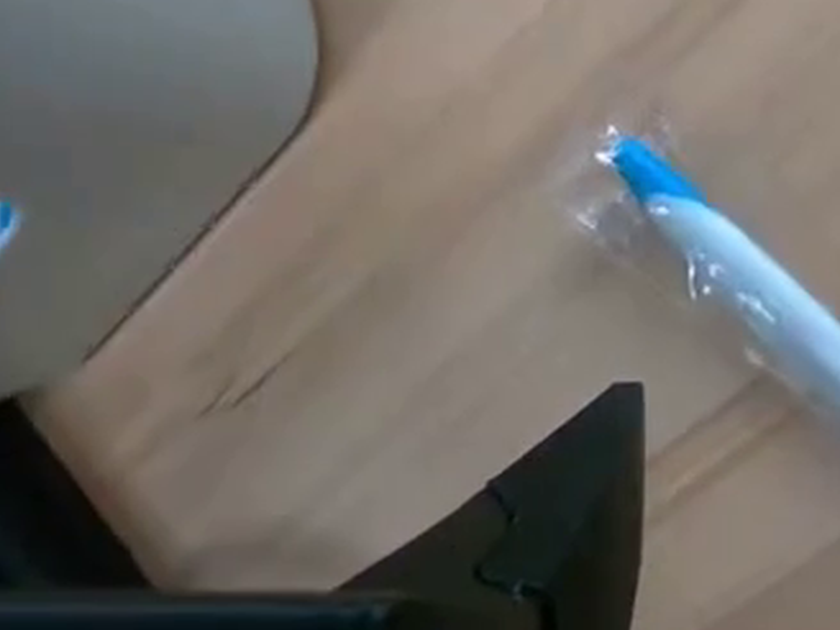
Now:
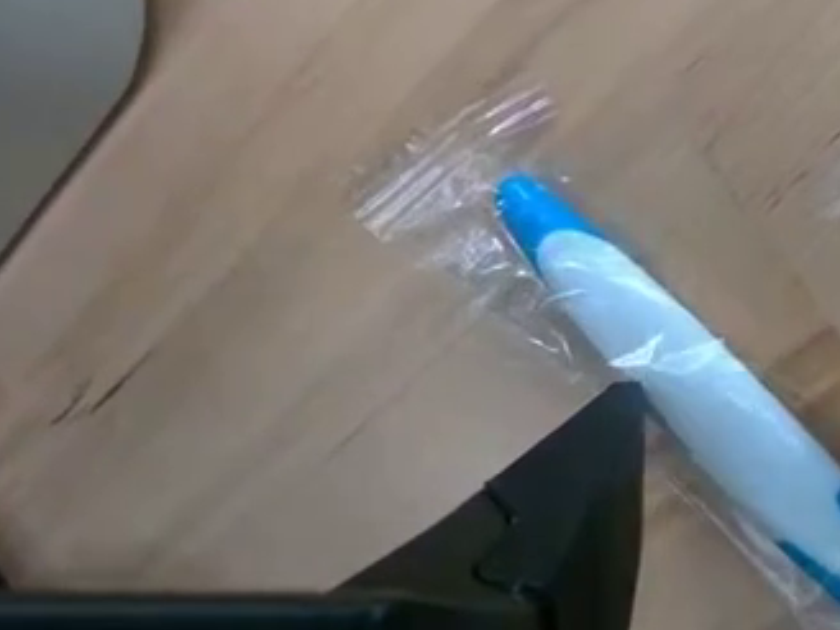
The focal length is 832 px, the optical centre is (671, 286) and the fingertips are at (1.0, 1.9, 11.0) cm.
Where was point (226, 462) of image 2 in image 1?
[362, 439]
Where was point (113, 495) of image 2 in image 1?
[250, 479]
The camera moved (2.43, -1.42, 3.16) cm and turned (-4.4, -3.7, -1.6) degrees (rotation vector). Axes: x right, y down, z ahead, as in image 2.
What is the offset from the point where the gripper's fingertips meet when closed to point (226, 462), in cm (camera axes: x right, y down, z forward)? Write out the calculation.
Match in image 1: (362, 439)
Lens distortion: small
Without the rotation = (362, 439) rotated by (4.4, 3.7, 1.6) degrees = (422, 364)
Disparity in x = 422 − 226 = 196 px
Pixels from centre = 422 − 671 = -249 px
Depth = (focal length × move right − pixels from centre × move ahead) ÷ disparity = (832 × 2.43 − (-249) × 3.16) ÷ 196 = (2021.76 − (-786.84)) ÷ 196 = 2808.6 ÷ 196 = 14.3 cm
Right of the camera = (x − centre x) × depth ÷ focal length = (226 − 671) × 14.3 ÷ 832 = -7.6 cm
Down from the camera = (y − centre y) × depth ÷ focal length = (462 − 286) × 14.3 ÷ 832 = 3.0 cm
From the fingertips = (right, down, depth) − fingertips = (-7.6, 3.0, 14.3) − (1.0, 1.9, 11.0) = (-8.6, 1.1, 3.3) cm
Between the fingers? no
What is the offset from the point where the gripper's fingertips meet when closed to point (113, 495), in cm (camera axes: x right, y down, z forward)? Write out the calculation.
Match in image 1: (250, 479)
Lens distortion: small
Without the rotation = (250, 479) rotated by (4.4, 3.7, 1.6) degrees = (317, 398)
Disparity in x = 317 − 113 = 204 px
Pixels from centre = 317 − 671 = -354 px
Depth = (focal length × move right − pixels from centre × move ahead) ÷ disparity = (832 × 2.43 − (-354) × 3.16) ÷ 204 = (2021.76 − (-1118.64)) ÷ 204 = 3140.4 ÷ 204 = 15.4 cm
Right of the camera ≈ -10.5 cm
Down from the camera ≈ 3.9 cm
From the fingertips = (right, down, depth) − fingertips = (-10.5, 3.9, 15.4) − (1.0, 1.9, 11.0) = (-11.5, 2.0, 4.4) cm
Between the fingers? no
